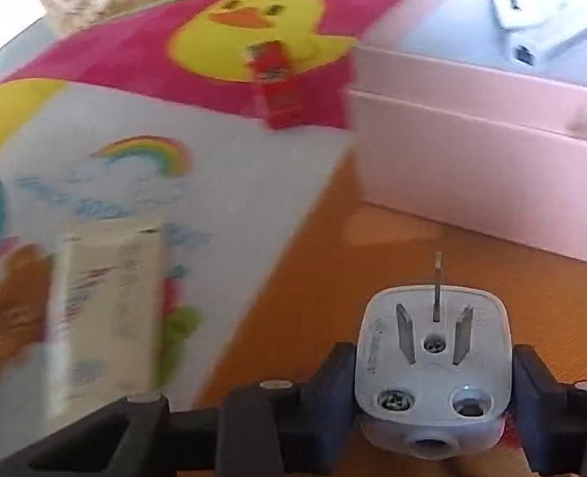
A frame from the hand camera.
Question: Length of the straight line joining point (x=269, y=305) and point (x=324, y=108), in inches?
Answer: Best guess: 4.7in.

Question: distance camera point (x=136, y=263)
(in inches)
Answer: That's 8.8in.

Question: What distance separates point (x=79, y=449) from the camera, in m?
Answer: Maybe 0.080m.

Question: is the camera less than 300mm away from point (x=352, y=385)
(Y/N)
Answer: Y.

